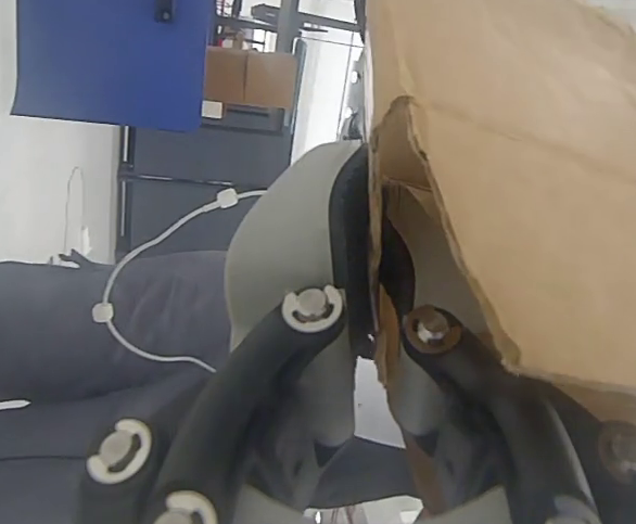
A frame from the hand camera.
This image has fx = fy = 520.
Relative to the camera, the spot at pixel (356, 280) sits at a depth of 10.9 centimeters.
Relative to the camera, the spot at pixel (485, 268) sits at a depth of 7.9 centimeters.
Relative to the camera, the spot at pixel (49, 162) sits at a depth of 296.5 centimeters.
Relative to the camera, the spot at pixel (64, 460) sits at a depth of 79.5 centimeters.
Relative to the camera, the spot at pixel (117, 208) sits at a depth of 472.9 centimeters.
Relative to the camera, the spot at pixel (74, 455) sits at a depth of 79.8 centimeters.
